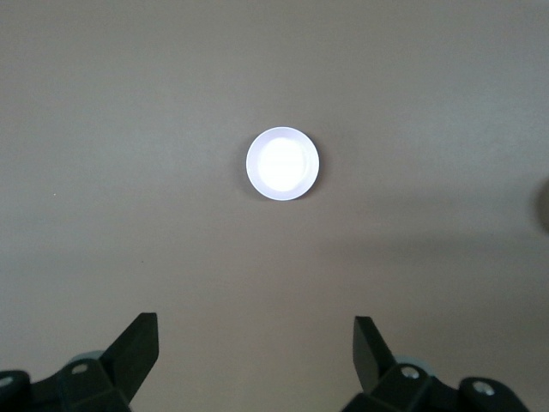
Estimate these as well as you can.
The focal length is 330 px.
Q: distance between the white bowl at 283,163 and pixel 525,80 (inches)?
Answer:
Close to 16.7 in.
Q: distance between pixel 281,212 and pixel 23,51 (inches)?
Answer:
Close to 21.5 in.
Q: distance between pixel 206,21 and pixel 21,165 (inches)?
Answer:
Close to 17.1 in.
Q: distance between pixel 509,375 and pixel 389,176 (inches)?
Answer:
Close to 16.6 in.
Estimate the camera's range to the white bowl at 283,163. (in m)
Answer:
About 0.582 m.
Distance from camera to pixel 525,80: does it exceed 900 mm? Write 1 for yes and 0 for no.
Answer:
0
